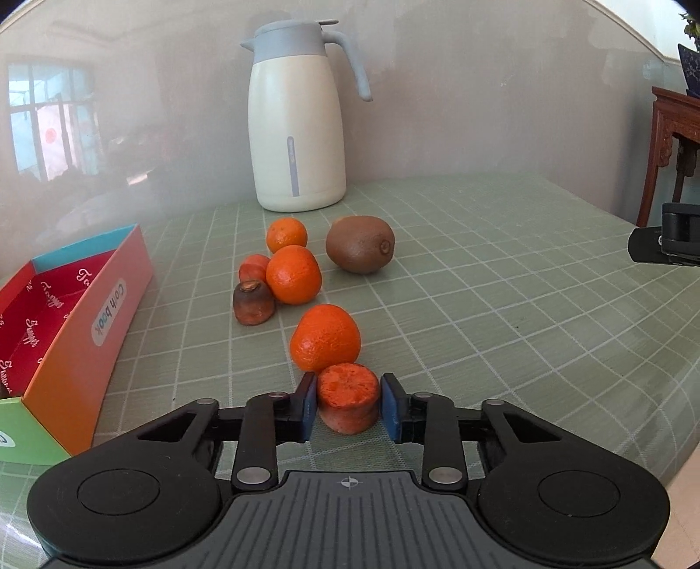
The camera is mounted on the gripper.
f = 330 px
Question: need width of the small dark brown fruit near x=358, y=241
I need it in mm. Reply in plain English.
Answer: Measured across, the small dark brown fruit near x=358, y=241 comes to 54 millimetres.

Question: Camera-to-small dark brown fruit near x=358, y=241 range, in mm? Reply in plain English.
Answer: The camera sees the small dark brown fruit near x=358, y=241 at a depth of 243 millimetres.

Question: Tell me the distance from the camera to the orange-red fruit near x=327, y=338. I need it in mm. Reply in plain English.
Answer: The camera is separated from the orange-red fruit near x=327, y=338 by 159 millimetres.

